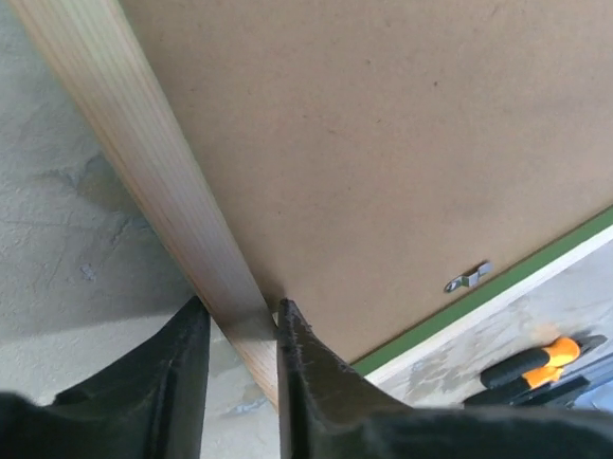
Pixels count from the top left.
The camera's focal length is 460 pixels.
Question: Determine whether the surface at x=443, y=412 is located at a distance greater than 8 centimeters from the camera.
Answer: no

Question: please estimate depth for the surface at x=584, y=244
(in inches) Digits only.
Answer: 9

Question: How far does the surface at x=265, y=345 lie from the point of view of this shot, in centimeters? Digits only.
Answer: 16

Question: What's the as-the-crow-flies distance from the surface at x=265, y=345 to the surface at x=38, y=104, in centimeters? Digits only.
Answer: 11

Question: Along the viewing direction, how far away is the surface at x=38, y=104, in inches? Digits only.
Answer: 4

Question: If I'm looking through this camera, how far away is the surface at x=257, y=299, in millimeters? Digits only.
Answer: 147

